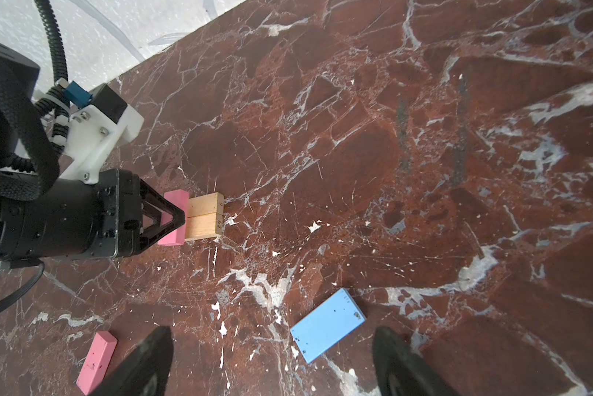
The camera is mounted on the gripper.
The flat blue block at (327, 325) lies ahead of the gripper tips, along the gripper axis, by 8.1 cm.
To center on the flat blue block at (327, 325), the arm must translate right.
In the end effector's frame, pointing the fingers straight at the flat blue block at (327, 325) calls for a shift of 5.1 cm right and 10.0 cm down.
